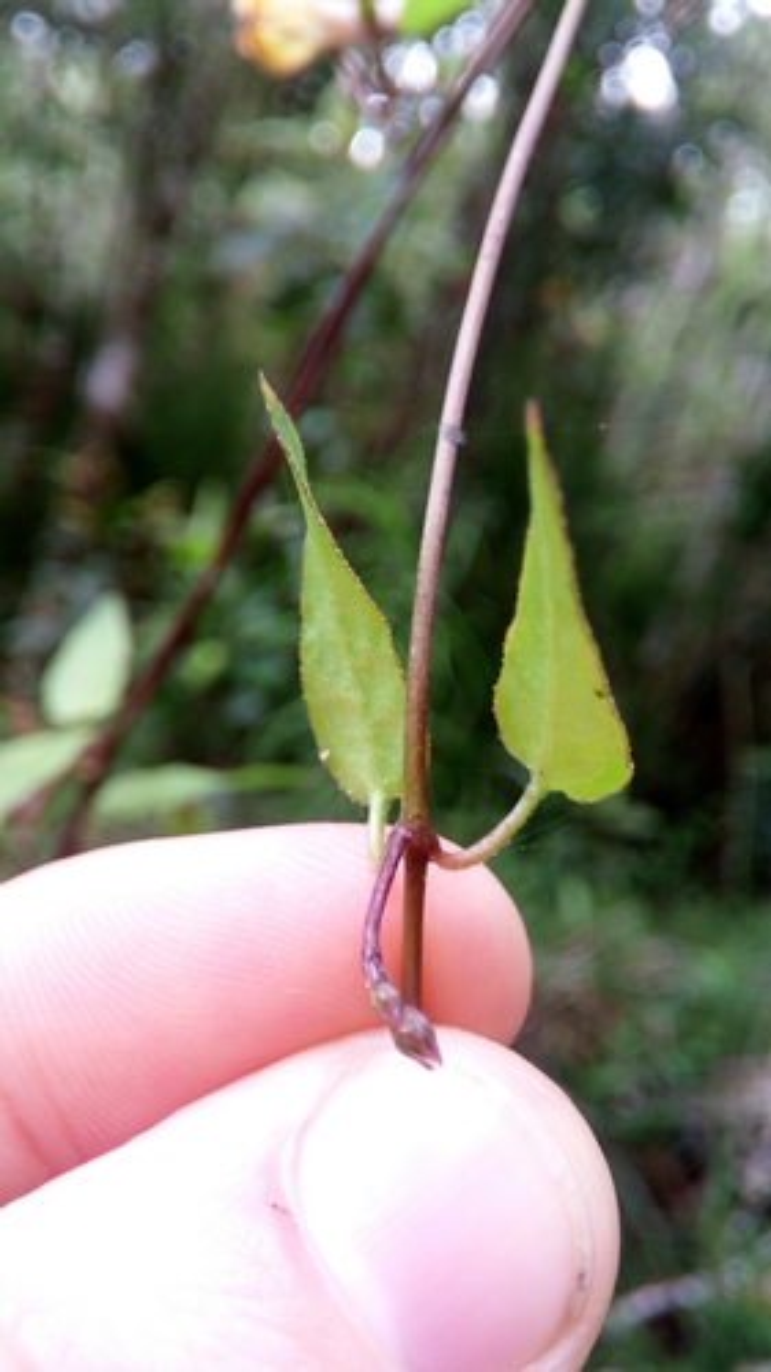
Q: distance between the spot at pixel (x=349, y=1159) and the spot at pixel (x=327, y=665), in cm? 3.9 cm
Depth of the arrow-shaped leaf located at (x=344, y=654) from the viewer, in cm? 8.2 cm
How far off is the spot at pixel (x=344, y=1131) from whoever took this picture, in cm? 10.4 cm
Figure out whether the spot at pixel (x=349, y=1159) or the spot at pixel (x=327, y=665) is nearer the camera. The spot at pixel (x=327, y=665)
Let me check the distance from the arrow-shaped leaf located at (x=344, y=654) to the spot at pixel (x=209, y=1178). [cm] 4.6 cm
